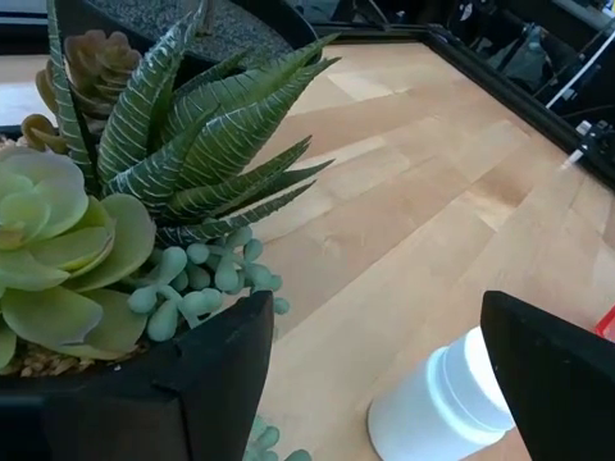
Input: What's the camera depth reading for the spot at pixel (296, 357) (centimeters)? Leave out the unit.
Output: 20.5
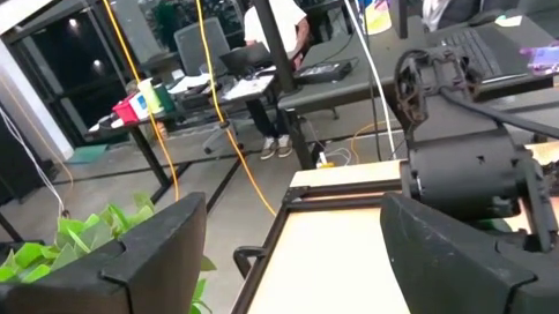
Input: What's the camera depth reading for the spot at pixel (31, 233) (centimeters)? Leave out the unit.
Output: 370.3
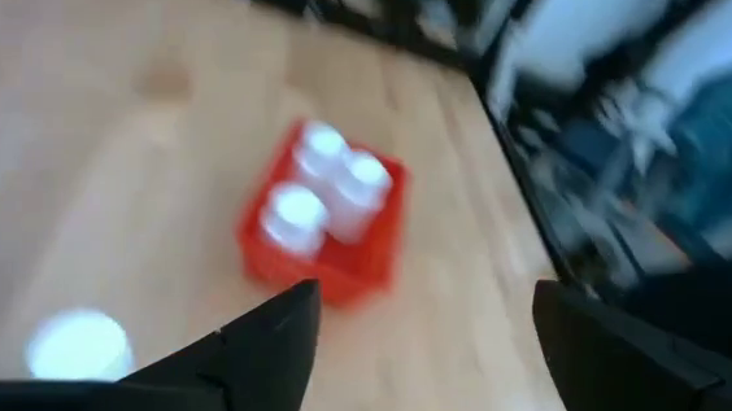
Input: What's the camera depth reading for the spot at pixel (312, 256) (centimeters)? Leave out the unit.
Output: 35.8
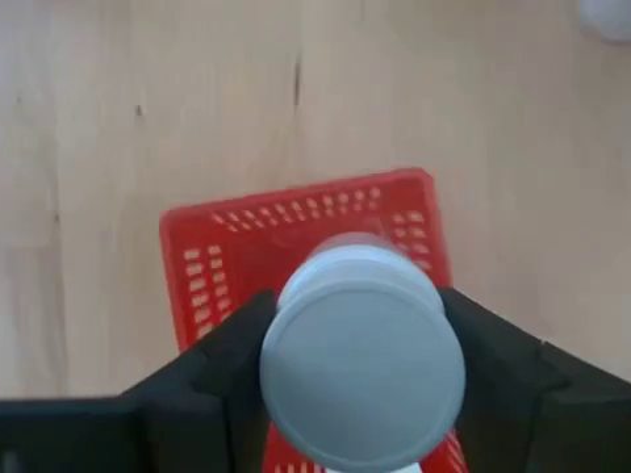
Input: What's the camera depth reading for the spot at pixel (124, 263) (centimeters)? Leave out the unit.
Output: 23.2
